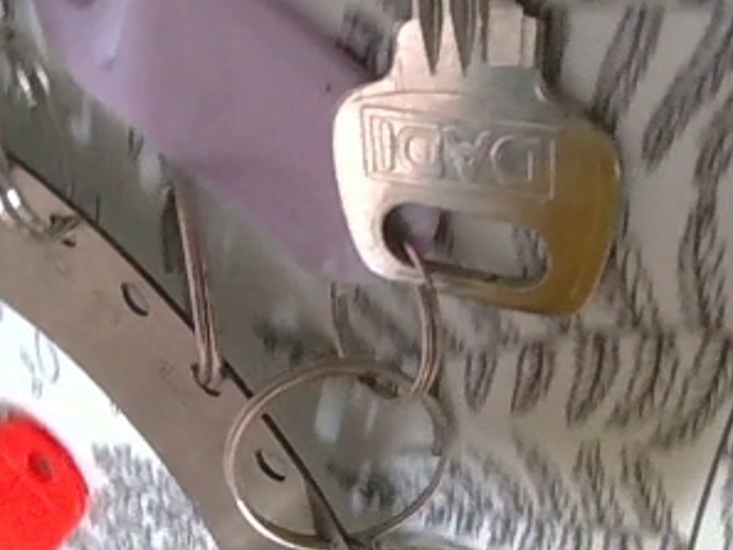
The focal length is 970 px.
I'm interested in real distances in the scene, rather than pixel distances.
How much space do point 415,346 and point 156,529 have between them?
3.04 inches

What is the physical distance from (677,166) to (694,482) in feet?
0.101

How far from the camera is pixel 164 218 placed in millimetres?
110

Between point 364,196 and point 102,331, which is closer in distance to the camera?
point 364,196

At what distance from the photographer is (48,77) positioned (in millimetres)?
109

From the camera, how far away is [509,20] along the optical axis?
7.1 cm

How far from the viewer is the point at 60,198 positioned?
4.55 inches

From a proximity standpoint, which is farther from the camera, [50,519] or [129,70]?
[50,519]

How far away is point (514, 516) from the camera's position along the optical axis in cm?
10.2

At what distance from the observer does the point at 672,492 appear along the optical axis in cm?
8.8

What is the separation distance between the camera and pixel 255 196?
9.7 centimetres

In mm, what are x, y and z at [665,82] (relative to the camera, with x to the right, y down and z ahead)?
(21, -14, 68)

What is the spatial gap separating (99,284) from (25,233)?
0.041 feet

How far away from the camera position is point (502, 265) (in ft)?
0.280

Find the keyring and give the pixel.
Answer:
[80,292]

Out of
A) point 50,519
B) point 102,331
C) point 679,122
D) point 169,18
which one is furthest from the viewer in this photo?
point 50,519

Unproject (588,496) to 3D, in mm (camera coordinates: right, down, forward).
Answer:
(22, 21, 94)

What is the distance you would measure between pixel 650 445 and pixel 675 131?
3.1cm
